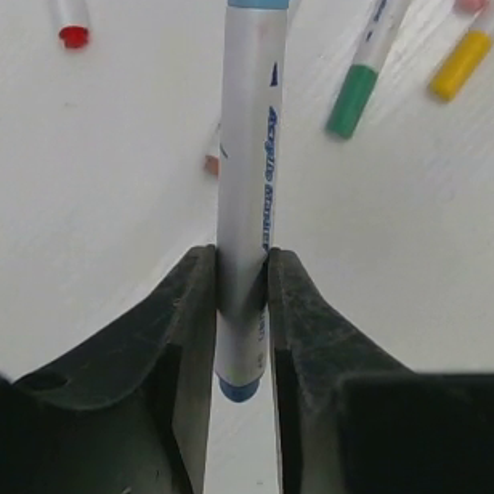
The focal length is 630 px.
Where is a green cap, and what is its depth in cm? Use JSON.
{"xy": [361, 80], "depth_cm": 26.5}
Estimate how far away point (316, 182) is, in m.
0.273
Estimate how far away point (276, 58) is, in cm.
13.0
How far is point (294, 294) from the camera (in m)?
0.109
